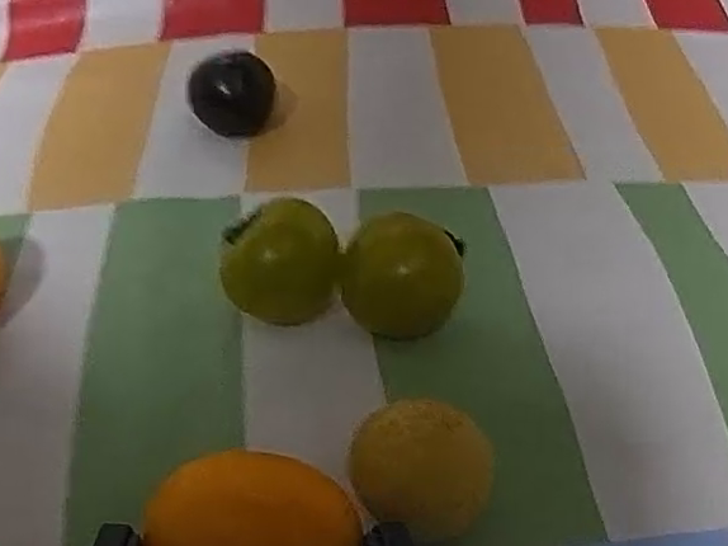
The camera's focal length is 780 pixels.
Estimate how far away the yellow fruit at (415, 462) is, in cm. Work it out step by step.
Actual size ≈ 2.7 cm
Edge pixels: (353, 435), (490, 496)
Apparent size = √((490 - 353)² + (496 - 435)²) = 150 px
Depth = focal length × actual size / apparent size = 780 × 2.7 / 150 = 14.0 cm
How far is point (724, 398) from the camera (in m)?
0.157
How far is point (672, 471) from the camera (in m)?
0.146
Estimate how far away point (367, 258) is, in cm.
17.1
